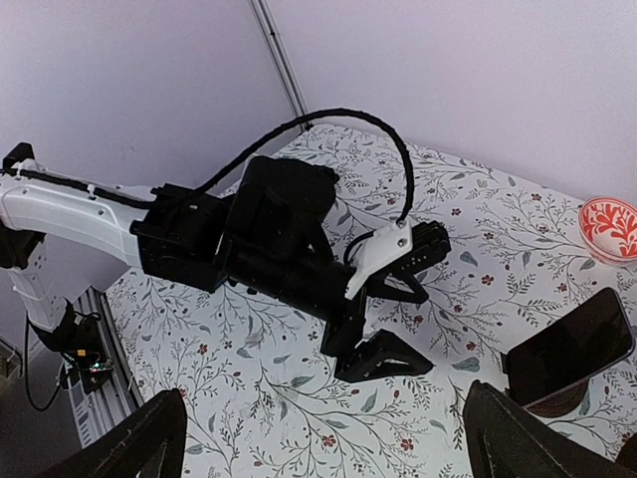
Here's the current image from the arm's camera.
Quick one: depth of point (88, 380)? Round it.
In camera coordinates, point (88, 380) has a depth of 0.48 m.
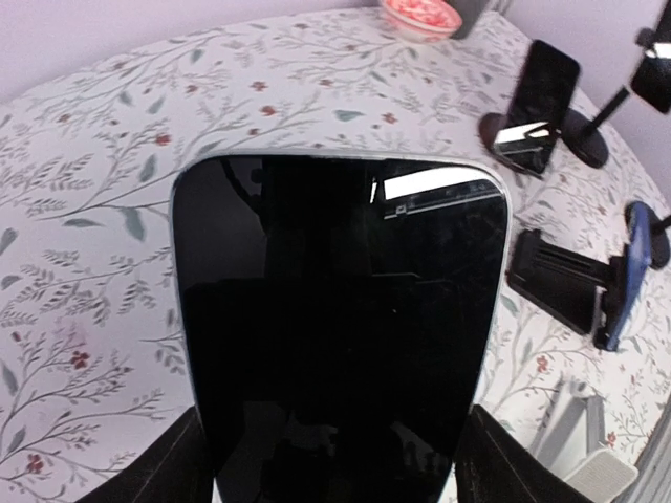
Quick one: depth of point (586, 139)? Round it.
In camera coordinates, point (586, 139) has a depth of 0.42 m.
